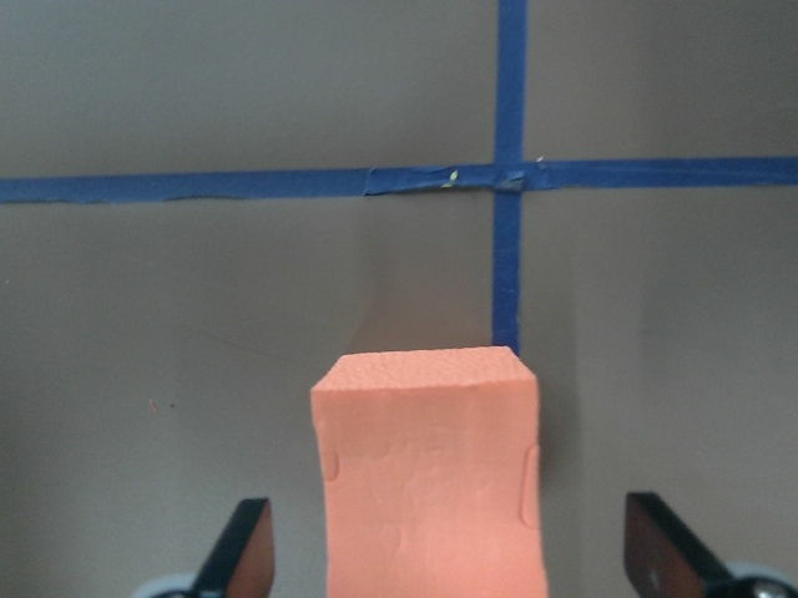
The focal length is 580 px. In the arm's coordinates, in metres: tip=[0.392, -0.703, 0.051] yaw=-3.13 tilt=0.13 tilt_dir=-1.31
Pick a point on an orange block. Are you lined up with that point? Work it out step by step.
Orange block: pixel (428, 432)
Spot straight below the gripper: (444, 509)
Offset right in the picture ≈ -0.004 m
Offset up in the picture ≈ 0.024 m
Picture right, in the arm's axes = (cos(yaw), sin(yaw)) = (cos(-3.13), sin(-3.13)) = (-1.000, -0.012)
Picture up, in the arm's axes = (-sin(yaw), cos(yaw)) = (0.012, -1.000)
Move = offset right × picture right + offset up × picture up = -0.004 × (-1.000, -0.012) + 0.024 × (0.012, -1.000) = (0.004, -0.024) m
Goal = tip + move = (0.392, -0.703) + (0.004, -0.024) = (0.396, -0.727) m
Length of the move = √(0.004² + (-0.024)²) = 0.024 m
Lined up (within 0.02 m)? 0.024 ≥ 0.02, so no
